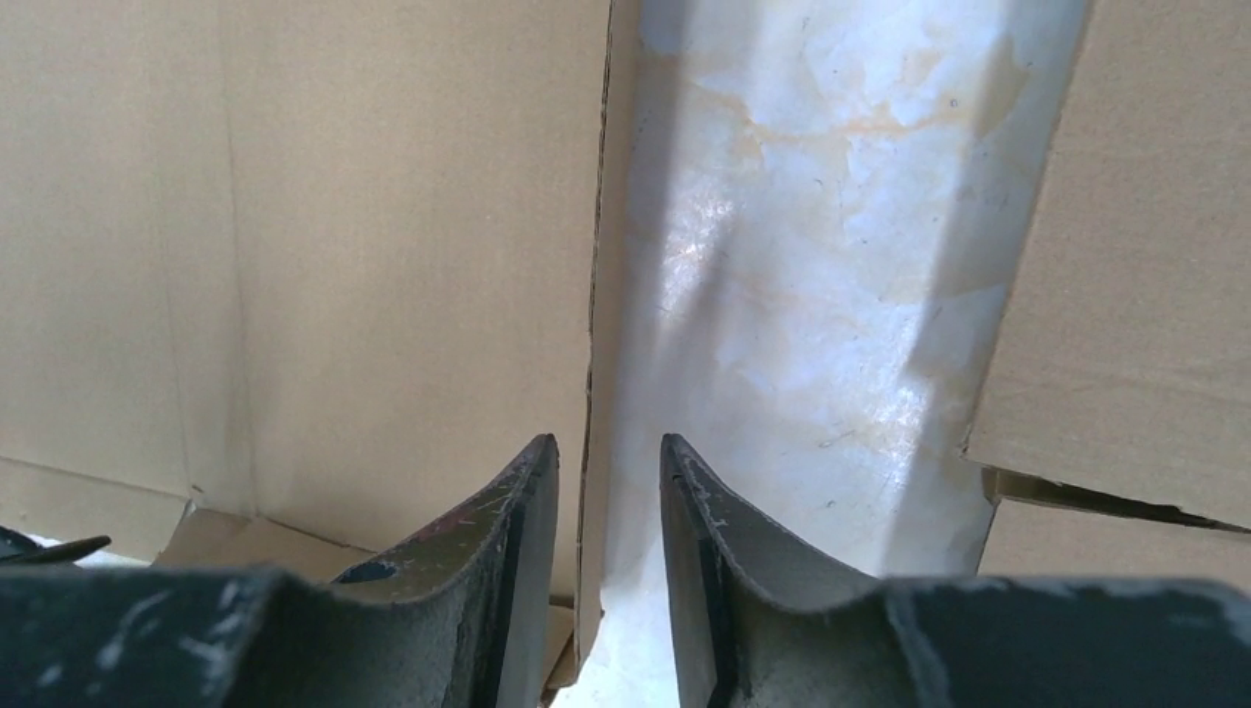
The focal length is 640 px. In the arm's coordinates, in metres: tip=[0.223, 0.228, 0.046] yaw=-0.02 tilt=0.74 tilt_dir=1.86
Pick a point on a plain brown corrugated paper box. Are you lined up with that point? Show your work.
Plain brown corrugated paper box: pixel (314, 198)
Going straight down, the gripper lands at: (643, 410)
Error right in the picture ≈ -0.102 m
Error up in the picture ≈ 0.060 m
Picture right, in the arm's axes = (cos(yaw), sin(yaw)) = (cos(-0.02), sin(-0.02)) = (1.000, -0.020)
Picture up, in the arm's axes = (-sin(yaw), cos(yaw)) = (0.020, 1.000)
Move = error right × picture right + error up × picture up = -0.102 × (1.000, -0.020) + 0.060 × (0.020, 1.000) = (-0.101, 0.062) m
Target = tip + move = (0.223, 0.228) + (-0.101, 0.062) = (0.122, 0.290) m
Length of the move = √((-0.101)² + 0.062²) = 0.119 m
Lined up (within 0.02 m)? 0.119 ≥ 0.02, so no
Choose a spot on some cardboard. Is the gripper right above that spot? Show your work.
Cardboard: pixel (1049, 539)
Going straight down, the gripper lands at: (643, 410)
Error right in the picture ≈ 0.092 m
Error up in the picture ≈ -0.010 m
Picture right, in the arm's axes = (cos(yaw), sin(yaw)) = (cos(-0.02), sin(-0.02)) = (1.000, -0.020)
Picture up, in the arm's axes = (-sin(yaw), cos(yaw)) = (0.020, 1.000)
Move = error right × picture right + error up × picture up = 0.092 × (1.000, -0.020) + (-0.010) × (0.020, 1.000) = (0.092, -0.012) m
Target = tip + move = (0.223, 0.228) + (0.092, -0.012) = (0.315, 0.216) m
Length of the move = √(0.092² + (-0.012)²) = 0.093 m
Lined up (within 0.02 m)? 0.093 ≥ 0.02, so no
